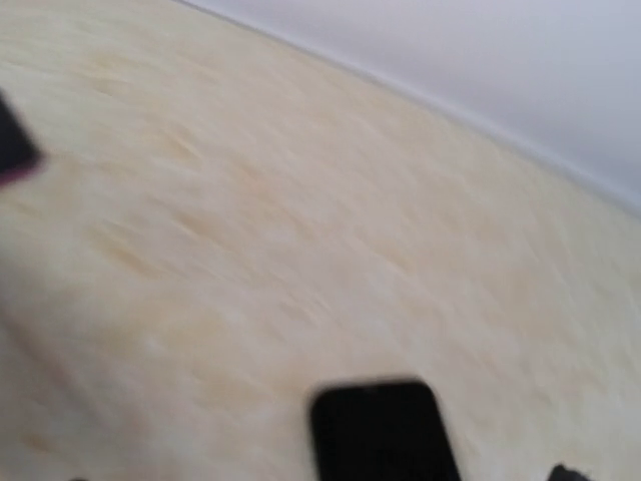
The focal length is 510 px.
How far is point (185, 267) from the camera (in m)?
0.334
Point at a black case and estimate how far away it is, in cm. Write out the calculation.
Location: (381, 431)
Edges: (310, 430), (445, 430)
Span in pixels = 445 - 310 = 135 px
True span ~ 7.7 cm
Distance from the camera = focal length * true span / span in pixels = 510 * 7.7 / 135 = 29.1 cm
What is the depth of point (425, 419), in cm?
28.1
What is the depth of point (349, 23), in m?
0.541
